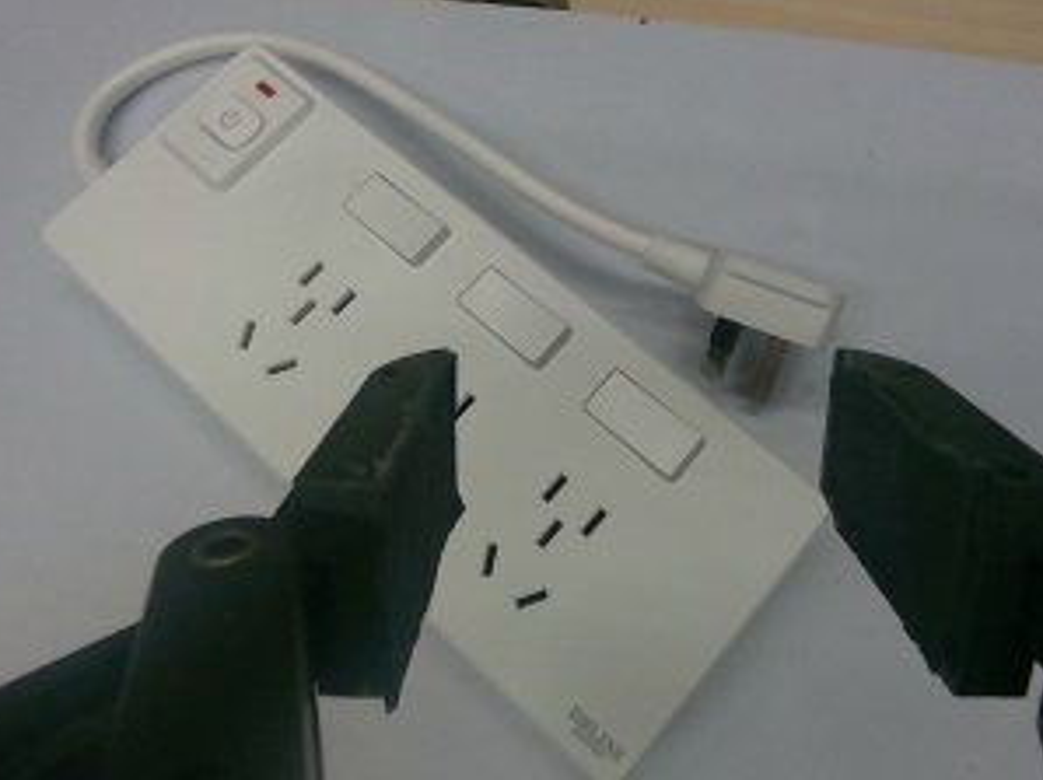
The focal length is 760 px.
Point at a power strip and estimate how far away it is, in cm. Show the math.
Location: (288, 260)
Endpoints: (165, 124), (719, 649)
Apparent size = sqrt((719 - 165)^2 + (649 - 124)^2) = 763 px
Physical size ≈ 20.7 cm
Depth = focal length * physical size / apparent size = 760 * 20.7 / 763 = 20.6 cm
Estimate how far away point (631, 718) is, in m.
0.172
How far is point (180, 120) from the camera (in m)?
0.219
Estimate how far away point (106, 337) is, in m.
0.228
